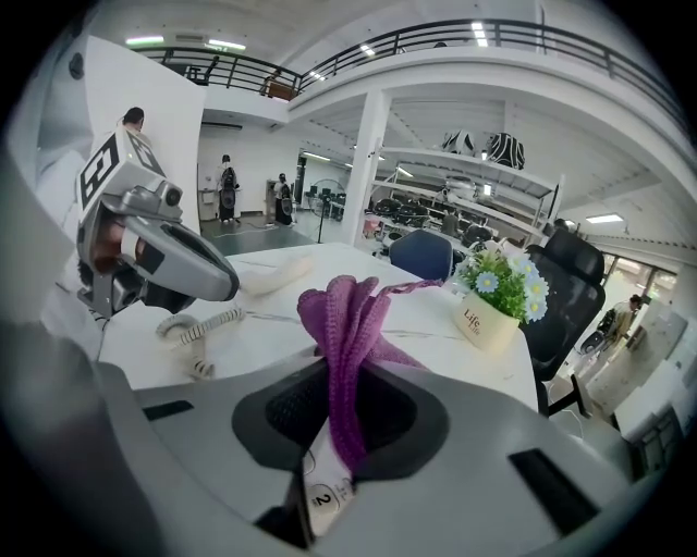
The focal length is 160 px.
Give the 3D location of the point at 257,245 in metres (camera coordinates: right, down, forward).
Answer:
(-1.469, -0.508, 2.481)

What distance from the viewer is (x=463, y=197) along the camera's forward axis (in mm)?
1269

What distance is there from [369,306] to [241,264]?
38.5cm

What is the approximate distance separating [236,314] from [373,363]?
0.212 meters

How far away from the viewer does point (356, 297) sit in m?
0.105

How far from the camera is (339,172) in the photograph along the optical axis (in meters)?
4.919

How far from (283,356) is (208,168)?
5031 millimetres

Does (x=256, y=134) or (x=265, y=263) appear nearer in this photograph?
(x=265, y=263)

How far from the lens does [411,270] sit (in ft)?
3.431

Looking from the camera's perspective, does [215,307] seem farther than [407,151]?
No

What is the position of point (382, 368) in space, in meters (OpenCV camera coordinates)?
(0.019, 0.050, 0.081)

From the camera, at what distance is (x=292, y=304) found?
0.902ft

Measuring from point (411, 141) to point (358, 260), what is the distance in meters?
4.009

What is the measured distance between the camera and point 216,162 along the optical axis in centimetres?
289.3

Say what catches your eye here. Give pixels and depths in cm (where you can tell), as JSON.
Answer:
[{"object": "purple cloth", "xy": [345, 311], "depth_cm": 10.2}, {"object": "coiled cord", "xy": [202, 324]}, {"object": "flower pot", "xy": [487, 300], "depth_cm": 23.5}]

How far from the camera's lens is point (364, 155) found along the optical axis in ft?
5.695

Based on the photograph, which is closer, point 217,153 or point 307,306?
point 307,306

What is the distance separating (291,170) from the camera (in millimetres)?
4214
